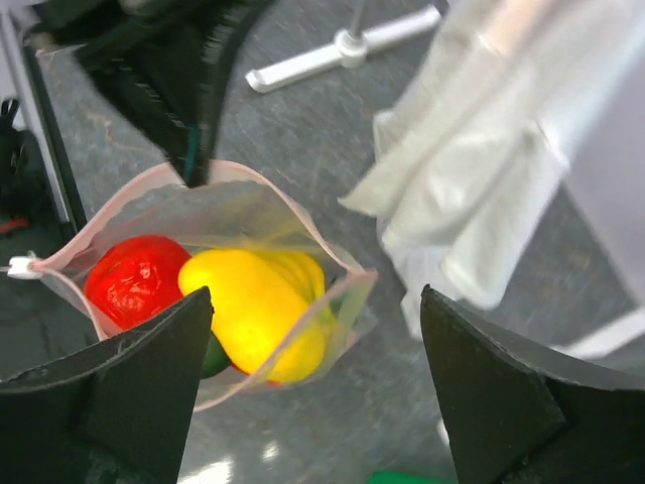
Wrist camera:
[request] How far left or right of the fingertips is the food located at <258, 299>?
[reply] I'd say 1.5 inches left.
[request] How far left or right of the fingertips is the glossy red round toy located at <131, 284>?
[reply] I'd say 4.7 inches left.
